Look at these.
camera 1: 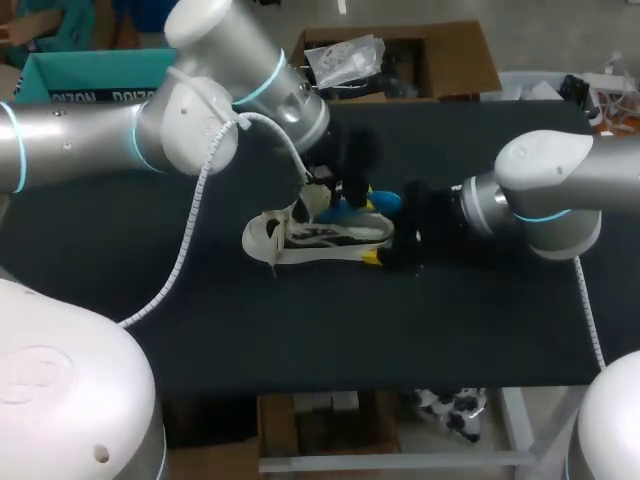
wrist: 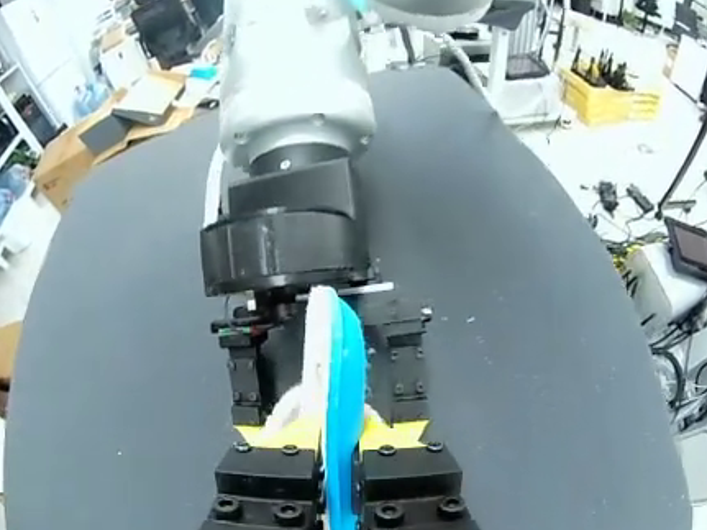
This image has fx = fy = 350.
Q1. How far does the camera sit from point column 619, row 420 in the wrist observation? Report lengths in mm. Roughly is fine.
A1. 180 millimetres

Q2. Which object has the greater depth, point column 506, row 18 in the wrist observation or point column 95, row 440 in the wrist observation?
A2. point column 506, row 18 in the wrist observation

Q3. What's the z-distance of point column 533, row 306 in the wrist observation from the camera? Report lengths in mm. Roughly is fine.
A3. 243 millimetres

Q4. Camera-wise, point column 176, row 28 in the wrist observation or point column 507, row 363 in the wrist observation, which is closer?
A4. point column 507, row 363 in the wrist observation

